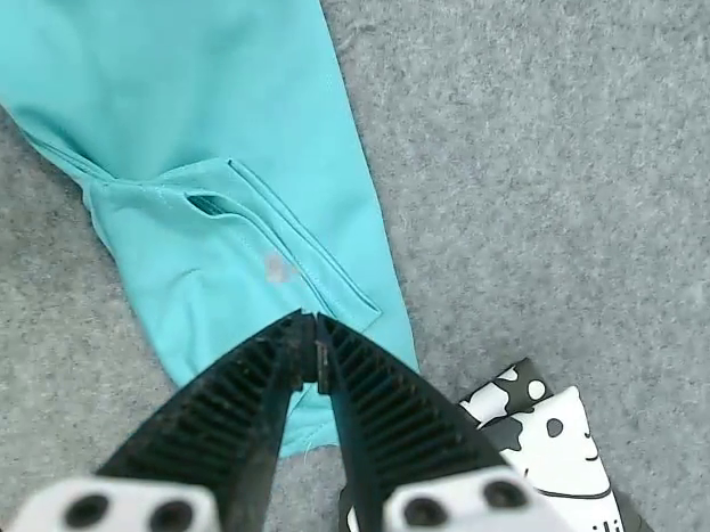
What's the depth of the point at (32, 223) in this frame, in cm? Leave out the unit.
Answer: 22.6
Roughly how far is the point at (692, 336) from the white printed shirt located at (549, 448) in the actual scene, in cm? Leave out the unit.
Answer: 11.1
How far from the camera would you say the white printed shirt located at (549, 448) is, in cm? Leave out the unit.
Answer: 27.5
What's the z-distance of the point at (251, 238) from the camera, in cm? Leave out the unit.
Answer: 24.2
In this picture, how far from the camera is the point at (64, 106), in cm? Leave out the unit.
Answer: 21.6
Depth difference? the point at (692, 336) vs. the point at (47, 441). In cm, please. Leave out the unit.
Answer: 5.0
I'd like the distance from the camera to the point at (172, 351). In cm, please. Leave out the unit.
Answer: 24.8
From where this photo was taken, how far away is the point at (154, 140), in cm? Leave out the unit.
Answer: 22.5
